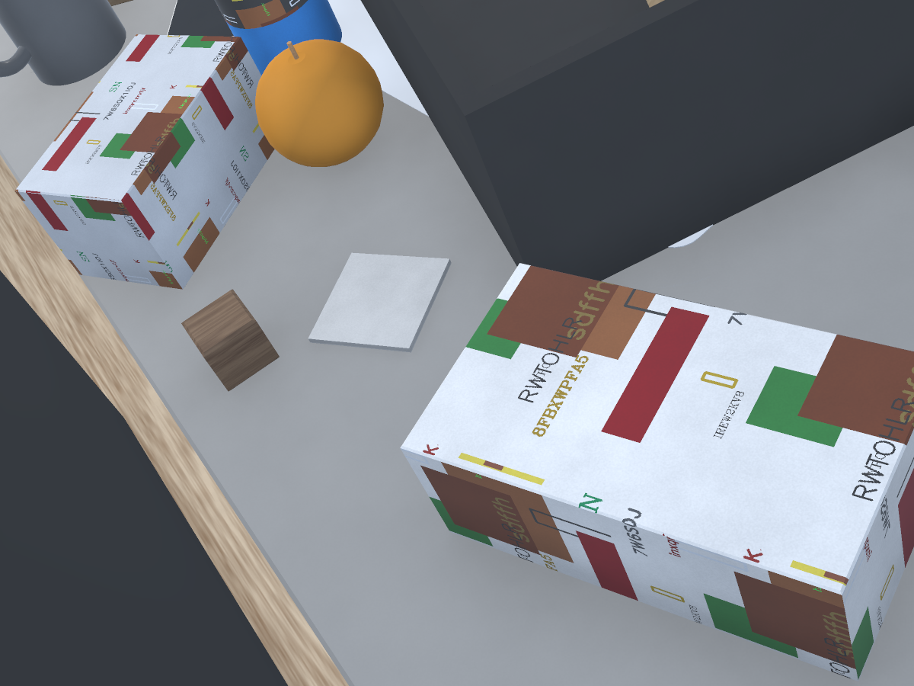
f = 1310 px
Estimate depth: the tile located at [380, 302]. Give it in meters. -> roughly 0.637 m
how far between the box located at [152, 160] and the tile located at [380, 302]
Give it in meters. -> roughly 0.138 m
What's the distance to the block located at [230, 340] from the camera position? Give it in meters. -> roughly 0.616 m
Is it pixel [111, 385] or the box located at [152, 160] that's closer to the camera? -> the box located at [152, 160]
